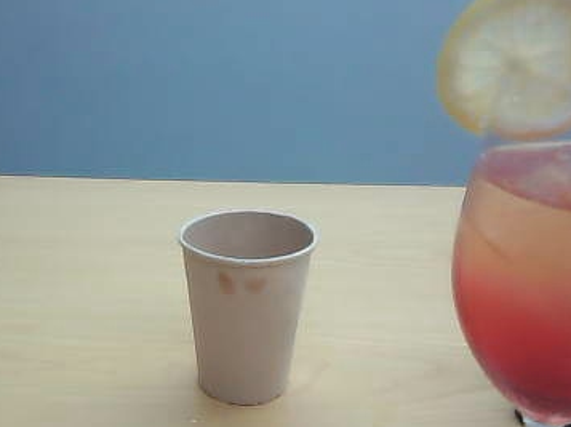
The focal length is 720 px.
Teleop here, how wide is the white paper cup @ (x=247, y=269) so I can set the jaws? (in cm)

5.9 cm

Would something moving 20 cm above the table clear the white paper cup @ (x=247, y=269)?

yes

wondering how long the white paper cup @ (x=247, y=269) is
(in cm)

11.2 cm

